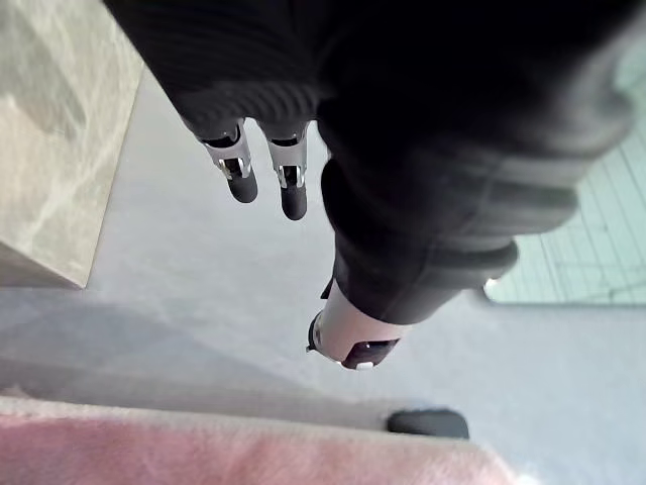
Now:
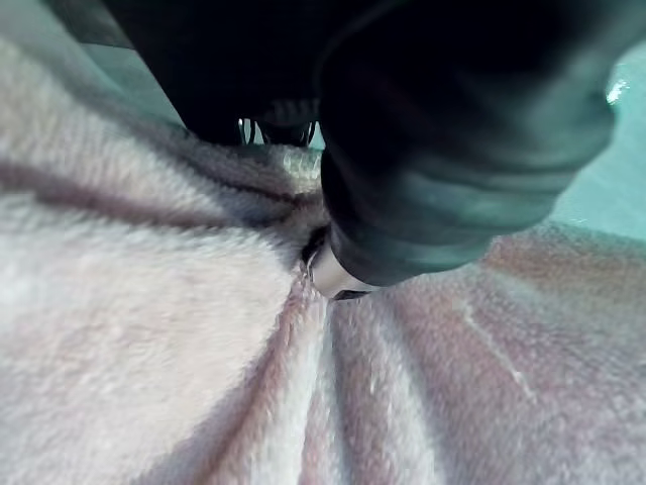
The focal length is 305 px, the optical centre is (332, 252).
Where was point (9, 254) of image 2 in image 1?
out of view
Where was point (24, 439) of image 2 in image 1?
out of view
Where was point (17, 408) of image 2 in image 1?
out of view
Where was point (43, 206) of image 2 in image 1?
out of view
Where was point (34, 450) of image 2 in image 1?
out of view
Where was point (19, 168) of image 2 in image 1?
out of view
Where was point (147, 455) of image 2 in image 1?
out of view
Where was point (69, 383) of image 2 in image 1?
out of view
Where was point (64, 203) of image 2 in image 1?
out of view
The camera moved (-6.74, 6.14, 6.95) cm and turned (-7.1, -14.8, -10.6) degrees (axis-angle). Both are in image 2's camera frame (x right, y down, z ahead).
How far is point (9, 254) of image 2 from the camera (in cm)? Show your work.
In image 1: out of view, so can't triangulate
Depth by eye ≈ 7.8 cm
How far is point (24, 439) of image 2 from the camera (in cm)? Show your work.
In image 1: out of view, so can't triangulate
Depth by eye ≈ 7.1 cm
